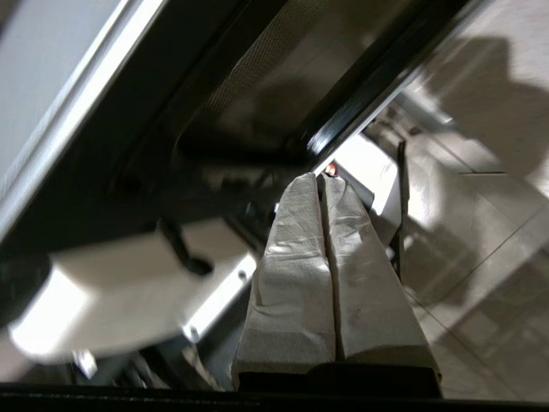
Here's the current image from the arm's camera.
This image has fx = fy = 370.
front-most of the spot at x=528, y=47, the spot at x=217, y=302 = The spot at x=528, y=47.
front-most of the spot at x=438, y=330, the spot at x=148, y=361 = The spot at x=148, y=361.
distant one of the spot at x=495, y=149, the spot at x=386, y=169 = The spot at x=386, y=169.
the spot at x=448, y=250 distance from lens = 0.973 m.
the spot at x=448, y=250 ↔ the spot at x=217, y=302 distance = 0.775 m.
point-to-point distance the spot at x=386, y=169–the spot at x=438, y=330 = 0.502 m.
